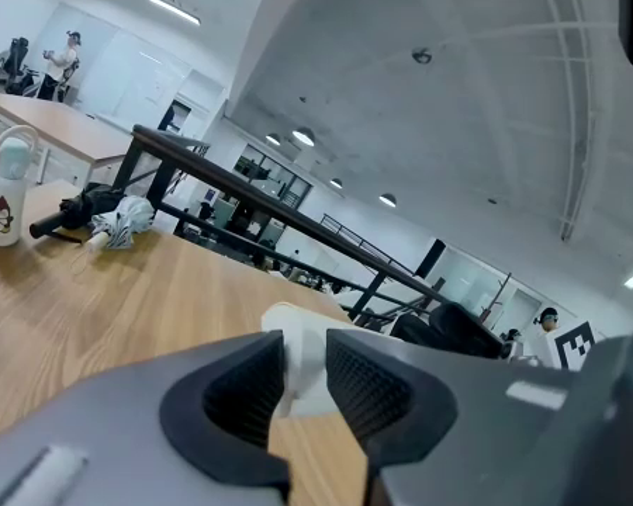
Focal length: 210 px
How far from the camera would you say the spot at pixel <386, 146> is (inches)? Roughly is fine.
Around 179 in
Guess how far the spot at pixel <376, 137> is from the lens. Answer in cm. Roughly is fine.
Around 439 cm
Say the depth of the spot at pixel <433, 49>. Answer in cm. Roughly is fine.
Around 168 cm
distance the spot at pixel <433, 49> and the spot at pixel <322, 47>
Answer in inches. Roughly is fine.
Around 68 in
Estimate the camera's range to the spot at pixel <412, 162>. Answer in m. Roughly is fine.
Around 4.55 m
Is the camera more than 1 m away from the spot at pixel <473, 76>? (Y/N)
Y
